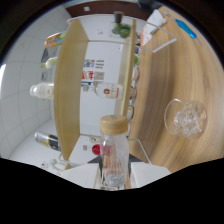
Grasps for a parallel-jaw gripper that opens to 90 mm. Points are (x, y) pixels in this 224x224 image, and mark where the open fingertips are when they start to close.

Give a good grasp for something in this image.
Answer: [[171, 109], [179, 115]]

